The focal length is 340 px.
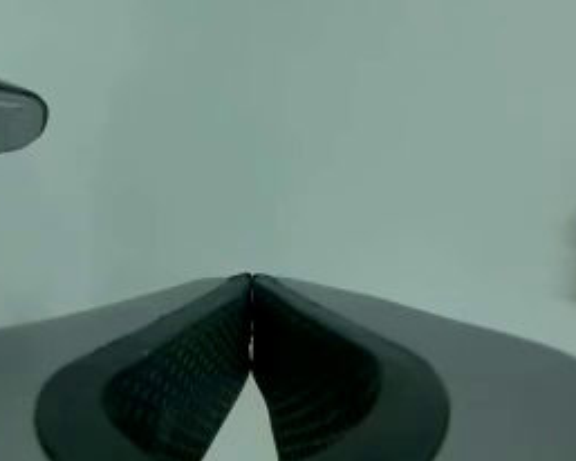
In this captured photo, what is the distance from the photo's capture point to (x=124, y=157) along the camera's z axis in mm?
748

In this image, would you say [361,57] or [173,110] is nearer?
[361,57]

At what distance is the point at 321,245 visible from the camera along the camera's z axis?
0.644m

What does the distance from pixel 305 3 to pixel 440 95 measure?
294mm

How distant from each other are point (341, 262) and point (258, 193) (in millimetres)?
202

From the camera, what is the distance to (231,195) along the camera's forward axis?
67.7 centimetres

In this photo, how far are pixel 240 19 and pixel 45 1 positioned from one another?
39.7 centimetres

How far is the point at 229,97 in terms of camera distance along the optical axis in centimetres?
62.2

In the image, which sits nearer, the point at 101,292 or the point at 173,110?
the point at 173,110

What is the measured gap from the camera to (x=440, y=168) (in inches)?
21.27

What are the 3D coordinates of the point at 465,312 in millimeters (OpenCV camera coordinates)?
(308, 156, 596)

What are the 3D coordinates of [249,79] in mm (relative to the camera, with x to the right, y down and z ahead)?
(-71, -285, 597)

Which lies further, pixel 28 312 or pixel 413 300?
pixel 28 312

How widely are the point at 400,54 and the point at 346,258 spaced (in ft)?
1.219

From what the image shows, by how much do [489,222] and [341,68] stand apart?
36.4cm

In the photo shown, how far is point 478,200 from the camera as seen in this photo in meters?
0.536

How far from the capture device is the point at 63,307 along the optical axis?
0.827 meters

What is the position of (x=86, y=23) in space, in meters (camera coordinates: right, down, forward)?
(-0.432, -0.412, 0.545)

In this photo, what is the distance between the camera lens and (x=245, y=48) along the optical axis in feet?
1.910

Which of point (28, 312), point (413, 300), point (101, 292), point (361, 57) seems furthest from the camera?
point (101, 292)

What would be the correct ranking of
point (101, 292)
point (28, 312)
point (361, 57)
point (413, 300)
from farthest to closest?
point (101, 292), point (28, 312), point (413, 300), point (361, 57)

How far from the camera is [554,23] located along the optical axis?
407mm

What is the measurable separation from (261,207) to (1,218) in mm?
535
